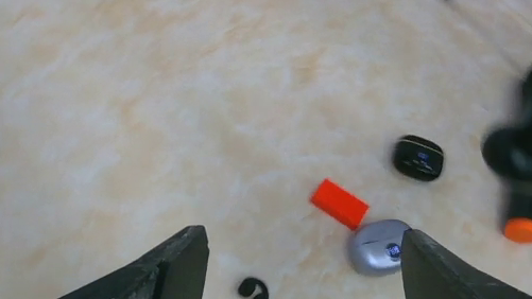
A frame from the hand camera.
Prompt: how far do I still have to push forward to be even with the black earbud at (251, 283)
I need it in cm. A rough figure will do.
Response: It's 10 cm.

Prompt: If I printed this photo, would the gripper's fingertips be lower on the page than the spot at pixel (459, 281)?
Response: No.

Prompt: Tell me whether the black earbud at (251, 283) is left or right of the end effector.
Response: Left, no doubt.

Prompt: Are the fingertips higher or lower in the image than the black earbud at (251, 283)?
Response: In the image, the fingertips appear higher than the black earbud at (251, 283).

